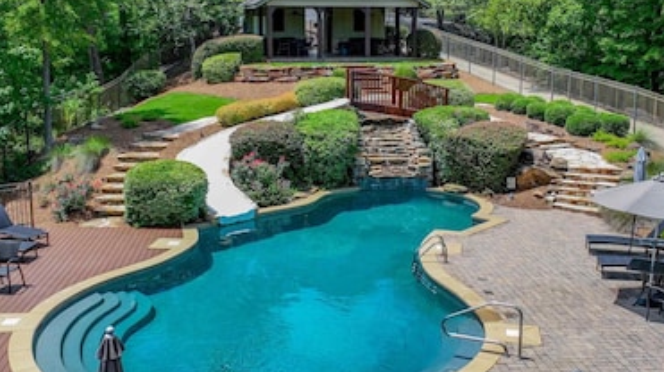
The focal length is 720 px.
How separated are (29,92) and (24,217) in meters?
5.10

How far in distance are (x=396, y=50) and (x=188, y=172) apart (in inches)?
954

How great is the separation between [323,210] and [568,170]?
23.3 feet

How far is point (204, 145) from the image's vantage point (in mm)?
22914

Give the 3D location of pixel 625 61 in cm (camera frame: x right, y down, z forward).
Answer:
(1379, -585, 3370)

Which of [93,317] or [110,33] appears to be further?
[110,33]

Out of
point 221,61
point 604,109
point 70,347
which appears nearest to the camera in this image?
point 70,347

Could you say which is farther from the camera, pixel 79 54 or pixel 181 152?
pixel 79 54

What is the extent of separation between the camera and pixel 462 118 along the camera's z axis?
23.2 meters

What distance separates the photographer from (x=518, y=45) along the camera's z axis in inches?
1696

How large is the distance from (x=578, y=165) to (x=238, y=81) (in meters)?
17.9

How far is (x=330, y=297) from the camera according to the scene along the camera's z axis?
14396 mm

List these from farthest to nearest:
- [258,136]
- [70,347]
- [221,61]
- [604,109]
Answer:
[221,61], [604,109], [258,136], [70,347]

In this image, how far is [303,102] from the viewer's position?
27086 mm

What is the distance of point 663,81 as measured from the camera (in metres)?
34.3

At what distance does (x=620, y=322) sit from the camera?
12030 millimetres

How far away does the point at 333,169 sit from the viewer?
72.6 ft

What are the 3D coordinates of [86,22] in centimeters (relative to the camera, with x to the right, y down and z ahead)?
(-804, -538, 2359)

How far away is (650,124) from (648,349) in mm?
13232

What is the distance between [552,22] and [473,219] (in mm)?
18760

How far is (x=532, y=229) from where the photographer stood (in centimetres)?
1761

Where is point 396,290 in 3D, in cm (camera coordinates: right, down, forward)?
(129, 208, 1456)

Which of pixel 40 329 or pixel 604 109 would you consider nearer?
pixel 40 329
